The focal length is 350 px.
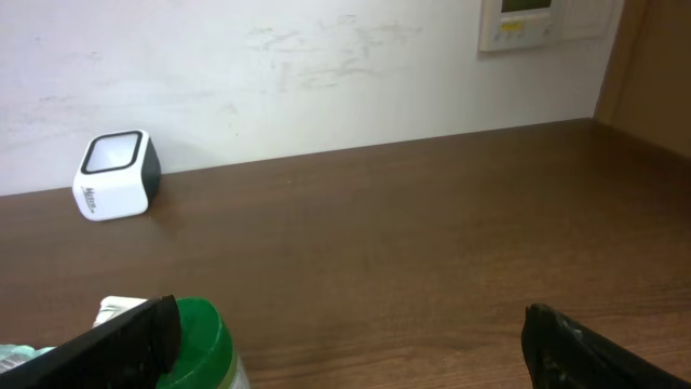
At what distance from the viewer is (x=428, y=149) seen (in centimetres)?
60.7

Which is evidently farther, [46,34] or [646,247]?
[46,34]

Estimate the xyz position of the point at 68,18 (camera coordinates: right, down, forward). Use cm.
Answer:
(-38.3, -24.4, 48.6)

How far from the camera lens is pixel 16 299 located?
368 millimetres

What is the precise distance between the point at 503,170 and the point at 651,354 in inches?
12.08

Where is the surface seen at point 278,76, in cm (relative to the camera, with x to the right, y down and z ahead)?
(-10.3, -18.7, 56.0)

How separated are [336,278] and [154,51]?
436mm

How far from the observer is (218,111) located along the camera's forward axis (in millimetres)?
575

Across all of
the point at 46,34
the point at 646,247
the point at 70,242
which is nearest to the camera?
the point at 646,247

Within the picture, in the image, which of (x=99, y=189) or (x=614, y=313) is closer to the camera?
(x=614, y=313)

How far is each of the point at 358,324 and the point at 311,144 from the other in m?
0.387

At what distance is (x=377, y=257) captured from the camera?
375mm

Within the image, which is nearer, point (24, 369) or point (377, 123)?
point (24, 369)

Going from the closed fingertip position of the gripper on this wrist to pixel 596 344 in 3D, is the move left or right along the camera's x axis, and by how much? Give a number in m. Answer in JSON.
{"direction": "right", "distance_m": 0.051}

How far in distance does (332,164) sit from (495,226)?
281 mm

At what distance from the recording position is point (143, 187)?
48.7 centimetres

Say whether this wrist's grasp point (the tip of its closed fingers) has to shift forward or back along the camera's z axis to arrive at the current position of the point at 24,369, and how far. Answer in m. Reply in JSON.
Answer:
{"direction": "back", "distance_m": 0.036}

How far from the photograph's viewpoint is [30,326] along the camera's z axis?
33.2cm

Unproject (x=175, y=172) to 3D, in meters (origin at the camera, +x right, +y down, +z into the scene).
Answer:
(-0.295, -0.037, 0.618)

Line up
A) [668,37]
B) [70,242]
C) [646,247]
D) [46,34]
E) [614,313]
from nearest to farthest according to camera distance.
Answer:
[614,313]
[646,247]
[70,242]
[46,34]
[668,37]

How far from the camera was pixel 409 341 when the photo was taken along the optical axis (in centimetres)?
28.2

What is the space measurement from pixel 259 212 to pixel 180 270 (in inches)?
5.03

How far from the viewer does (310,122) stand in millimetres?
604

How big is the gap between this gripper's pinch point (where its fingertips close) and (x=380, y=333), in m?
0.215

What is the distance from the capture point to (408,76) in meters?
0.587

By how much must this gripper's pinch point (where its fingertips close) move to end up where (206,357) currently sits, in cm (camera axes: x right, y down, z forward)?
(-7.3, 5.4, 9.4)

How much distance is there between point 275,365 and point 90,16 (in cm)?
53.3
